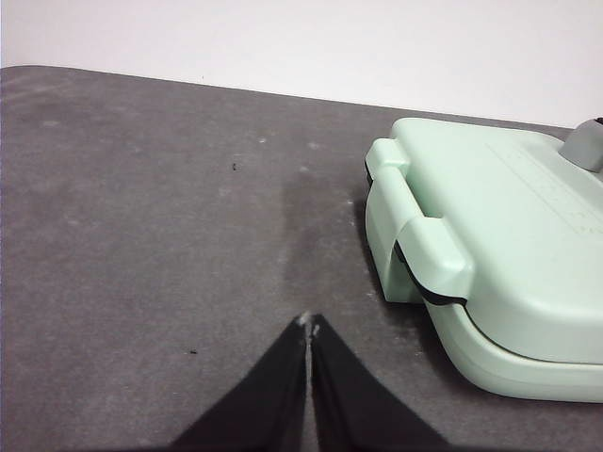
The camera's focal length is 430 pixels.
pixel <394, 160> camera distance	33.2 centimeters
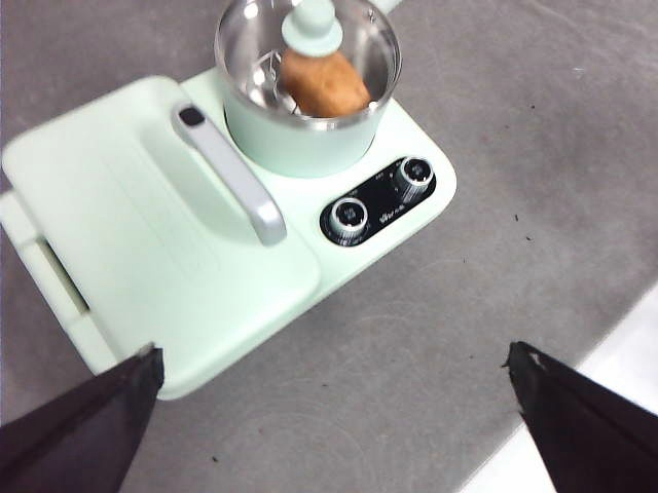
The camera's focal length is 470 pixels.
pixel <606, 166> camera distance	58.0 centimeters
